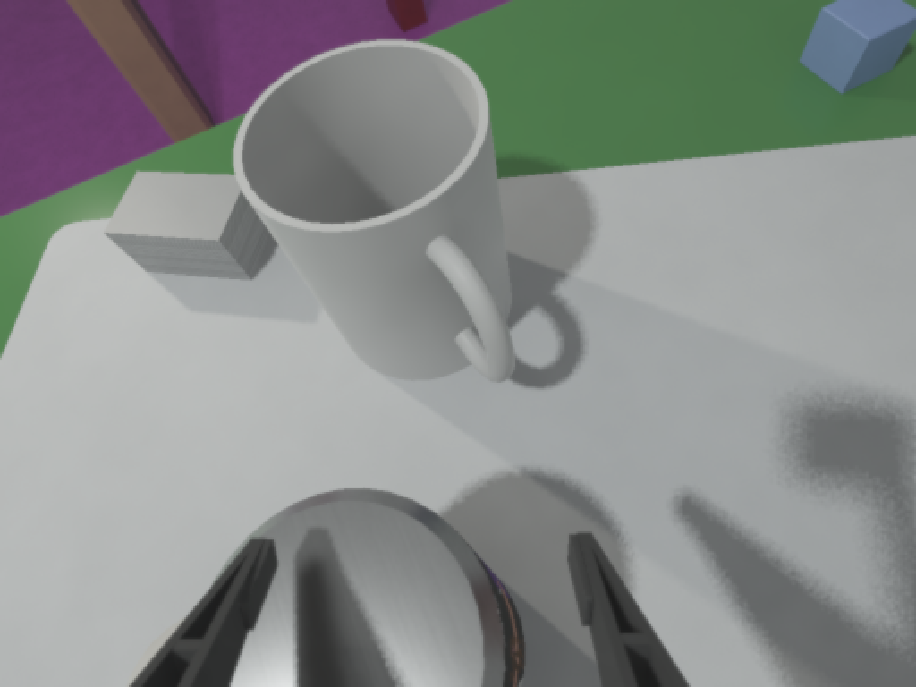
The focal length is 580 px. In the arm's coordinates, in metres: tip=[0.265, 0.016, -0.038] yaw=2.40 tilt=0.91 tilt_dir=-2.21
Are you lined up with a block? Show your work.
Block: at (188, 226)
Going straight down, the gripper lands at: (429, 553)
Gap right in the picture ~ -0.142 m
Gap up in the picture ~ 0.173 m
Picture right, in the arm's axes = (cos(yaw), sin(yaw)) = (cos(2.40), sin(2.40)) = (-0.737, 0.675)
Picture up, in the arm's axes = (-sin(yaw), cos(yaw)) = (-0.675, -0.737)
Move = gap right * picture right + gap up * picture up = -0.142 * (-0.737, 0.675) + 0.173 * (-0.675, -0.737) = (-0.012, -0.223) m
Goal = tip + move = (0.265, 0.016) + (-0.012, -0.223) = (0.253, -0.207) m
Length of the move = sqrt((-0.012)**2 + (-0.223)**2) = 0.223 m
Lined up (within 0.02 m)? 0.223 >= 0.02, so no
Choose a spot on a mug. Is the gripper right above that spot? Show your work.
Mug: at (374, 163)
Going straight down, the gripper lands at: (429, 553)
Gap right in the picture ~ -0.038 m
Gap up in the picture ~ 0.177 m
Picture right, in the arm's axes = (cos(yaw), sin(yaw)) = (cos(2.40), sin(2.40)) = (-0.737, 0.675)
Picture up, in the arm's axes = (-sin(yaw), cos(yaw)) = (-0.675, -0.737)
Move = gap right * picture right + gap up * picture up = -0.038 * (-0.737, 0.675) + 0.177 * (-0.675, -0.737) = (-0.091, -0.156) m
Goal = tip + move = (0.265, 0.016) + (-0.091, -0.156) = (0.174, -0.140) m
Length of the move = sqrt((-0.091)**2 + (-0.156)**2) = 0.181 m
Lined up (within 0.02 m)? 0.181 >= 0.02, so no
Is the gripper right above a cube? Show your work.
Cube: at (857, 40)
Going straight down, the gripper lands at: (429, 553)
Gap right in the picture ~ 0.205 m
Gap up in the picture ~ 0.253 m
Picture right, in the arm's axes = (cos(yaw), sin(yaw)) = (cos(2.40), sin(2.40)) = (-0.737, 0.675)
Picture up, in the arm's axes = (-sin(yaw), cos(yaw)) = (-0.675, -0.737)
Move = gap right * picture right + gap up * picture up = 0.205 * (-0.737, 0.675) + 0.253 * (-0.675, -0.737) = (-0.322, -0.048) m
Goal = tip + move = (0.265, 0.016) + (-0.322, -0.048) = (-0.057, -0.032) m
Length of the move = sqrt((-0.322)**2 + (-0.048)**2) = 0.326 m
Lined up (within 0.02 m)? 0.326 >= 0.02, so no
